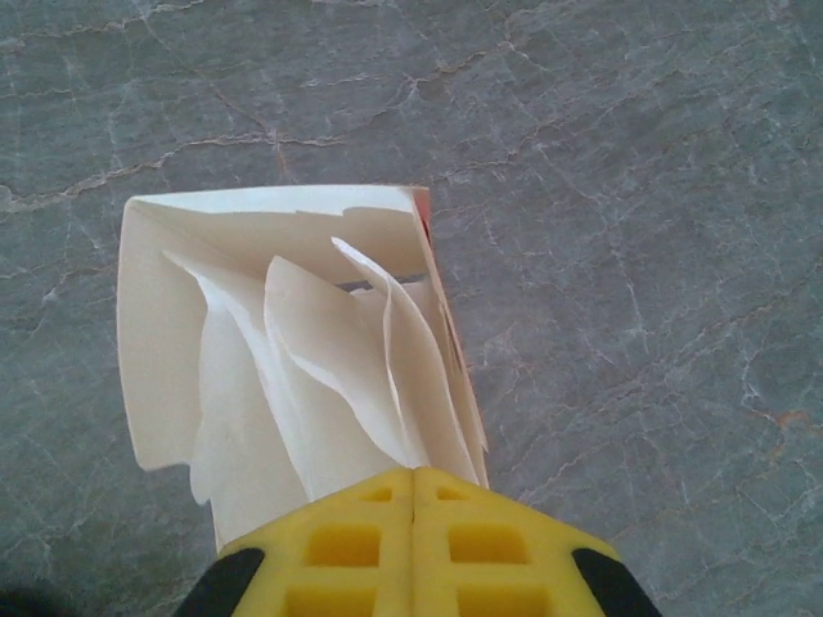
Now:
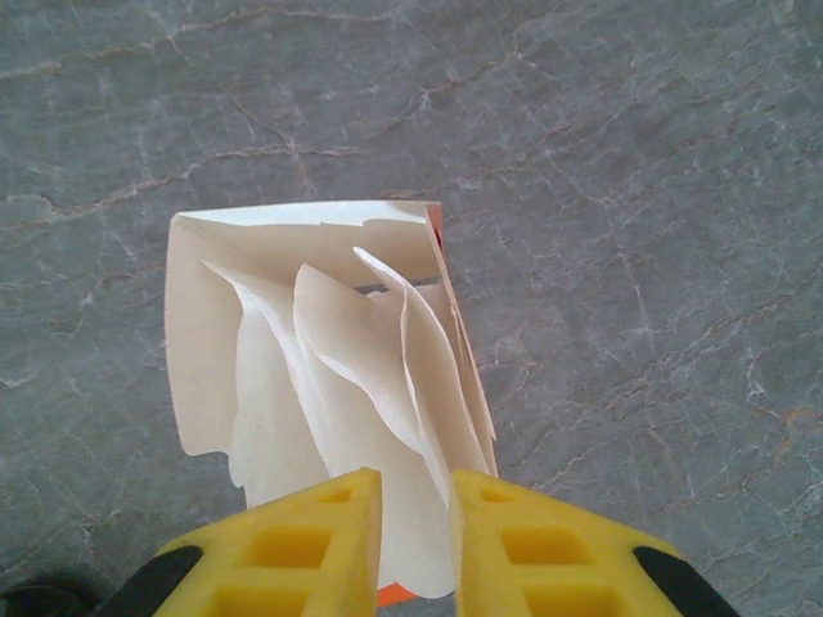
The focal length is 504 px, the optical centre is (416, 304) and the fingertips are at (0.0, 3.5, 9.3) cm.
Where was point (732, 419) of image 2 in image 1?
[726, 423]
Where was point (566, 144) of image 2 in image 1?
[559, 138]
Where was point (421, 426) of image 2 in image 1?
[405, 432]
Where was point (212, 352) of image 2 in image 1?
[171, 354]
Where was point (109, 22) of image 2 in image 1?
out of view
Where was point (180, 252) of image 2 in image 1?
[136, 240]
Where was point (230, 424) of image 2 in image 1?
[192, 432]
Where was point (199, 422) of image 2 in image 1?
[156, 429]
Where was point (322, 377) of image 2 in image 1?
[295, 380]
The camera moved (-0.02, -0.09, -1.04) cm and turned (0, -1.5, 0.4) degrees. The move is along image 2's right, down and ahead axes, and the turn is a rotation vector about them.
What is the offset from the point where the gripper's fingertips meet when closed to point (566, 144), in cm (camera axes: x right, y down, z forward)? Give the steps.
Match in image 1: (559, 138)
Lens distortion: small
Corrected for the turn = (559, 138) rotated by (0, 1.5, -0.4) degrees = (572, 136)
Shift in y = 136 - 144 = -8 px, too small to triangulate
Depth: about 24.7 cm
Right of the camera = (x - centre x) * depth / focal length = (566 - 416) * 24.7 / 504 = 7.4 cm
Down from the camera = (y - centre y) * depth / focal length = (144 - 304) * 24.7 / 504 = -7.8 cm
From the fingertips = (right, down, depth) - fingertips = (7.4, -7.8, 24.7) - (0.0, 3.5, 9.3) = (7.4, -11.3, 15.4) cm
Would closing now pinch that exact spot? no
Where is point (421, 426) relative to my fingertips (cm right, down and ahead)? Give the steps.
Match in image 1: (405, 432)
Lens distortion: small
Corrected for the turn = (405, 432) rotated by (0, 1.5, -0.4) degrees = (419, 432)
Shift in y = 432 - 426 = 6 px, too small to triangulate
Depth: about 11.4 cm
Right of the camera = (x - centre x) * depth / focal length = (421 - 416) * 11.4 / 504 = 0.1 cm
Down from the camera = (y - centre y) * depth / focal length = (426 - 304) * 11.4 / 504 = 2.8 cm
From the fingertips = (right, down, depth) - fingertips = (0.1, 2.8, 11.4) - (0.0, 3.5, 9.3) = (0.1, -0.7, 2.1) cm
Would closing now pinch that exact spot? no
